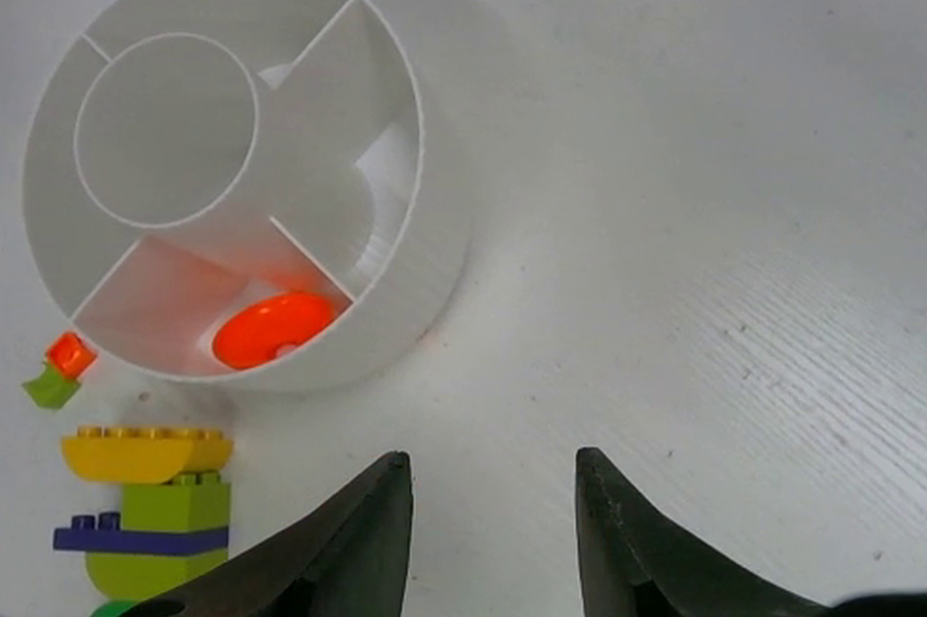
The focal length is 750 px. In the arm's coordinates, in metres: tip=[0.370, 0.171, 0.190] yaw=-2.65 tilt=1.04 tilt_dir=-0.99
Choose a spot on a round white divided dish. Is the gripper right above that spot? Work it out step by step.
Round white divided dish: at (282, 80)
Spot straight below the gripper: (571, 478)
Gap right in the picture: about -0.081 m
Gap up in the picture: about 0.127 m
Picture right, in the arm's axes = (cos(yaw), sin(yaw)) = (cos(-2.65), sin(-2.65)) = (-0.882, -0.472)
Picture up, in the arm's axes = (-sin(yaw), cos(yaw)) = (0.472, -0.882)
Move = gap right * picture right + gap up * picture up = -0.081 * (-0.882, -0.472) + 0.127 * (0.472, -0.882) = (0.131, -0.074) m
New position = tip + move = (0.370, 0.171) + (0.131, -0.074) = (0.501, 0.097) m
Length of the move = sqrt(0.131^2 + (-0.074)^2) = 0.150 m
Lined up (within 0.02 m)? 0.150 >= 0.02, so no
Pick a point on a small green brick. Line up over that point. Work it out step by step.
Small green brick: at (189, 504)
Spot straight below the gripper: (571, 478)
Gap right in the picture: about -0.155 m
Gap up in the picture: about -0.009 m
Picture right, in the arm's axes = (cos(yaw), sin(yaw)) = (cos(-2.65), sin(-2.65)) = (-0.882, -0.472)
Picture up, in the arm's axes = (-sin(yaw), cos(yaw)) = (0.472, -0.882)
Move = gap right * picture right + gap up * picture up = -0.155 * (-0.882, -0.472) + (-0.009) * (0.472, -0.882) = (0.132, 0.081) m
New position = tip + move = (0.370, 0.171) + (0.132, 0.081) = (0.502, 0.252) m
Length of the move = sqrt(0.132^2 + 0.081^2) = 0.155 m
Lined up before moving (within 0.02 m)? 0.155 >= 0.02, so no
